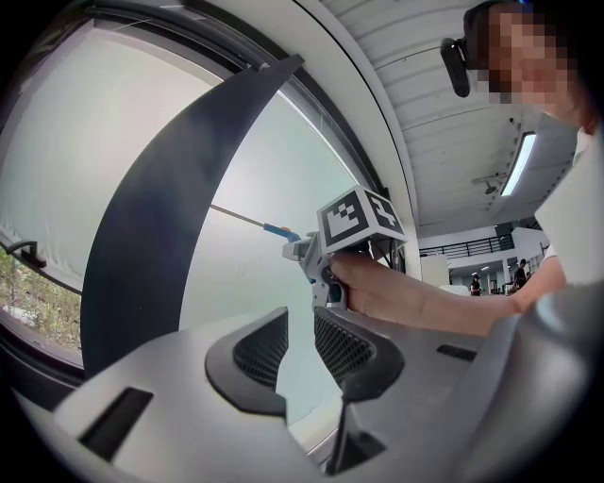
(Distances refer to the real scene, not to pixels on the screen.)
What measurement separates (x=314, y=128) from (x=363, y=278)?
2.570 ft

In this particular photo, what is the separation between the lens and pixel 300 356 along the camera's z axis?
1.142 feet

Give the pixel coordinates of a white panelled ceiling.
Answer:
(435, 123)

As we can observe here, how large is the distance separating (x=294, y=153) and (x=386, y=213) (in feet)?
1.510

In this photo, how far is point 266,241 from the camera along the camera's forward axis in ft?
1.106

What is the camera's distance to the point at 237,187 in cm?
30.0

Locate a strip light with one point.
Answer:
(517, 162)

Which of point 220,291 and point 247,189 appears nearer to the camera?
point 220,291

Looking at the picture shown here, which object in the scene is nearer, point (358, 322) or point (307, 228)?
point (358, 322)

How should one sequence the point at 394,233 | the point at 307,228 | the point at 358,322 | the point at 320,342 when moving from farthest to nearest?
the point at 307,228
the point at 394,233
the point at 320,342
the point at 358,322

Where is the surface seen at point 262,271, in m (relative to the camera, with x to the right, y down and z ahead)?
(-0.082, 0.072, 0.316)

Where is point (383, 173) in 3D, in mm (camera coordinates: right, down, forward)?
(979, -772, 1417)

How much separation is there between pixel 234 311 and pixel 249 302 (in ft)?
0.123

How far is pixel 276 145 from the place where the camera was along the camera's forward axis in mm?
417

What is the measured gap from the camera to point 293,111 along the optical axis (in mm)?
529

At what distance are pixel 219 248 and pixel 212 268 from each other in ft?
0.131

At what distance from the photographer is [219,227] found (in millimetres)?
260

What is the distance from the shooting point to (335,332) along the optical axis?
7.6cm

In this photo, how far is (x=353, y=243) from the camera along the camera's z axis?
13.2 centimetres
